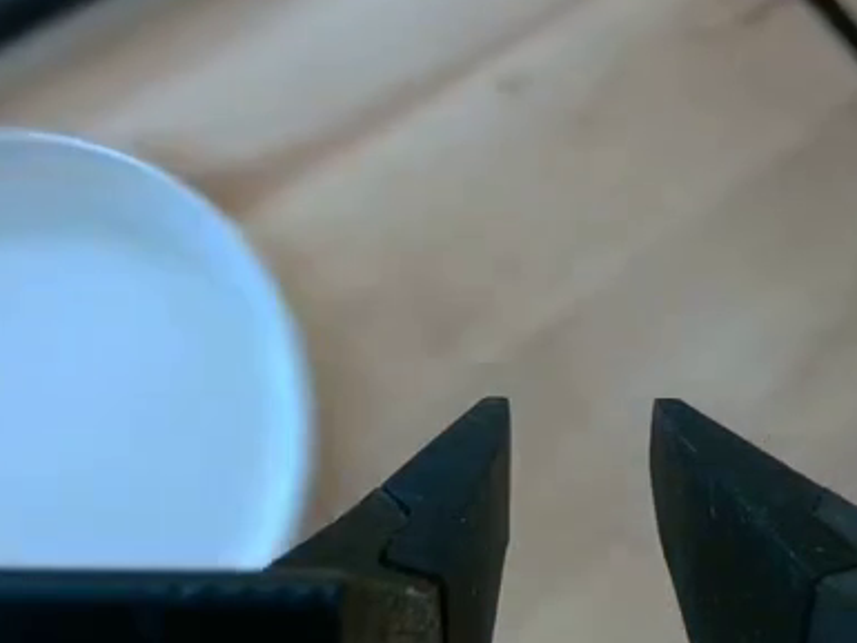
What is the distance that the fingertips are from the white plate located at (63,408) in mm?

189 millimetres

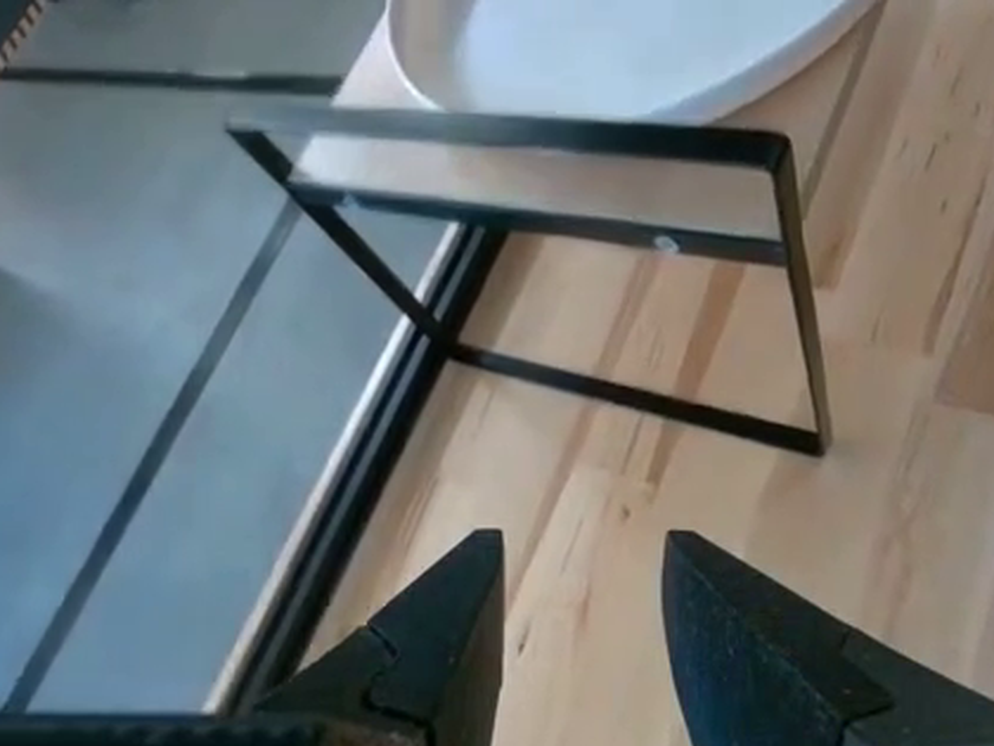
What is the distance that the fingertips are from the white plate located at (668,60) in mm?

193 millimetres

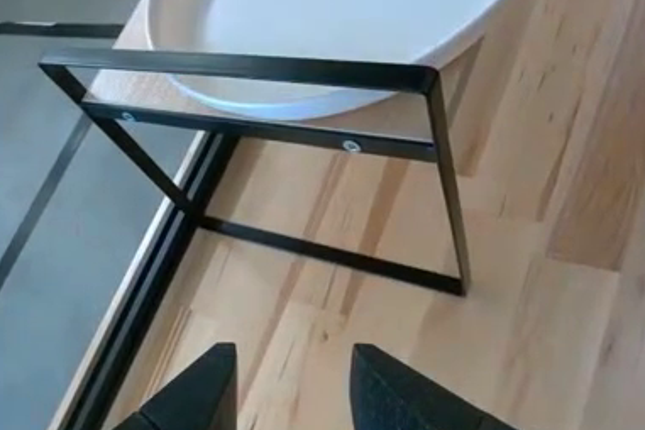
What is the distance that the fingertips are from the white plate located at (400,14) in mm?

187 millimetres

